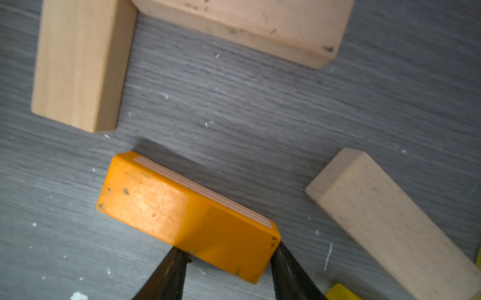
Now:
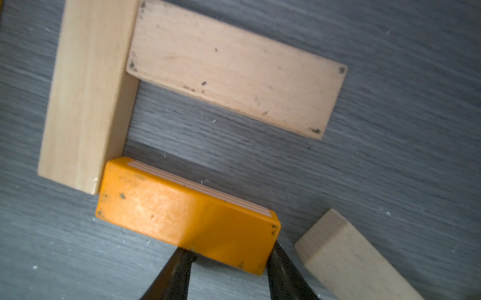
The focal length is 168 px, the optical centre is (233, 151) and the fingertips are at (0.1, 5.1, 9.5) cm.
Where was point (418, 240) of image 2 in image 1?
[436, 180]
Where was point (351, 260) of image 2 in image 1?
[367, 194]
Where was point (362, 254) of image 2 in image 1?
[379, 186]
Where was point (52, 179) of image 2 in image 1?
[48, 116]
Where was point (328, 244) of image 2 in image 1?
[343, 177]
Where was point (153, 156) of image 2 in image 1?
[154, 98]
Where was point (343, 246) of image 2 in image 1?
[359, 178]
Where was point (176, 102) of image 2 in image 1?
[177, 36]
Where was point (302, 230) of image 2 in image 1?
[313, 173]
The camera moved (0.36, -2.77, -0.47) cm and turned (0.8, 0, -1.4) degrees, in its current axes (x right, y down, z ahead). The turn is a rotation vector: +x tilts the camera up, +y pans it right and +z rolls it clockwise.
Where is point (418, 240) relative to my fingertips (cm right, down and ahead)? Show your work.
In image 1: (436, 180)
Lens distortion: small
Without the rotation = (436, 180) rotated by (-0.8, 0, 1.4) degrees = (436, 187)
Shift in y = 187 - 240 = -53 px
Pixels from centre = 187 - 151 = 36 px
Depth = (focal length * move down - pixels from centre * move ahead) / shift = (168 * (-2.77) - 36 * (-0.47)) / (-53) = (-465.36 - (-16.92)) / (-53) = -448.44 / (-53) = 8.5 cm
Right of the camera ~ 9.5 cm
Down from the camera ~ 4.2 cm
From the fingertips = (right, down, depth) - fingertips = (9.5, 4.2, 8.5) - (0.1, 5.1, 9.5) = (9.4, -0.9, -1.0) cm
If I closed now, would that point be between the fingertips? no
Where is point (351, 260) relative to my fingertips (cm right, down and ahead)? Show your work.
In image 1: (367, 194)
Lens distortion: small
Without the rotation = (367, 194) rotated by (-0.8, 0, 1.4) degrees = (366, 200)
Shift in y = 200 - 260 = -60 px
Pixels from centre = 200 - 151 = 49 px
Depth = (focal length * move down - pixels from centre * move ahead) / shift = (168 * (-2.77) - 49 * (-0.47)) / (-60) = (-465.36 - (-23.03)) / (-60) = -442.33 / (-60) = 7.4 cm
Right of the camera ~ 5.2 cm
Down from the camera ~ 4.5 cm
From the fingertips = (right, down, depth) - fingertips = (5.2, 4.5, 7.4) - (0.1, 5.1, 9.5) = (5.1, -0.6, -2.1) cm
If I closed now, would that point be between the fingertips? no
